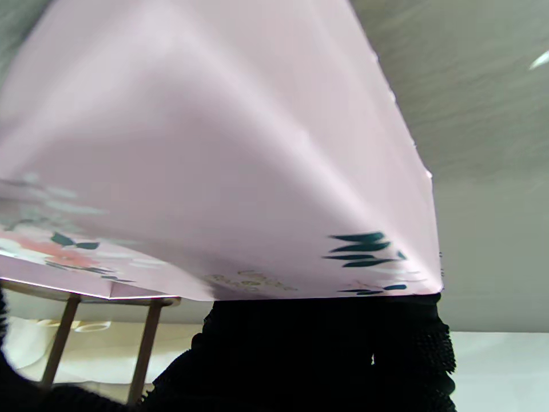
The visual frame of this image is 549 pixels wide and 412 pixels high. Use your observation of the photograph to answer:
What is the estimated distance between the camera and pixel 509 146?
0.315 feet

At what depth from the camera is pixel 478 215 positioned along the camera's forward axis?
0.133 m

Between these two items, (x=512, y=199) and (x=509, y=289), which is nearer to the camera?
(x=512, y=199)

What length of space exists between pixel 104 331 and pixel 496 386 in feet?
2.157

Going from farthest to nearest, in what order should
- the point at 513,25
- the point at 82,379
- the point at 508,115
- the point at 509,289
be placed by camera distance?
the point at 82,379, the point at 509,289, the point at 508,115, the point at 513,25

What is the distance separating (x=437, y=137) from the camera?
0.095 meters

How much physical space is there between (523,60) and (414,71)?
0.071 ft

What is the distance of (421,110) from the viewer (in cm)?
8.7

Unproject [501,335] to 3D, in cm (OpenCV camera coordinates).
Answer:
(25.7, 14.7, 36.8)

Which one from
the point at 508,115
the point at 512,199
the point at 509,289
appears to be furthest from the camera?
the point at 509,289

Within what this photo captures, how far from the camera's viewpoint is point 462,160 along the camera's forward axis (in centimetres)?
10.4

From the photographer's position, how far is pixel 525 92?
0.261 ft

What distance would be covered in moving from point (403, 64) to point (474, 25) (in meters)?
0.014

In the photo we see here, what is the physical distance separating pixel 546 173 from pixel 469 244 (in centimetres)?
6.1

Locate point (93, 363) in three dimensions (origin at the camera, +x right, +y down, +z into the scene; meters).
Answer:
(-0.362, 0.314, 0.584)

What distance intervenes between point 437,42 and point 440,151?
0.039m

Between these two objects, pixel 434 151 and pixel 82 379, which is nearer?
pixel 434 151

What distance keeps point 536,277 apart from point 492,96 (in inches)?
6.48

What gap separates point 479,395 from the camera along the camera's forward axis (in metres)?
0.357

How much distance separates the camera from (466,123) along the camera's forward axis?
8.9cm

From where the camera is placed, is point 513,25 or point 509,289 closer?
point 513,25

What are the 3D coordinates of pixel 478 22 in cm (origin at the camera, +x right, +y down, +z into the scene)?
(4.0, -3.6, 6.6)

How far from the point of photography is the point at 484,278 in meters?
0.204
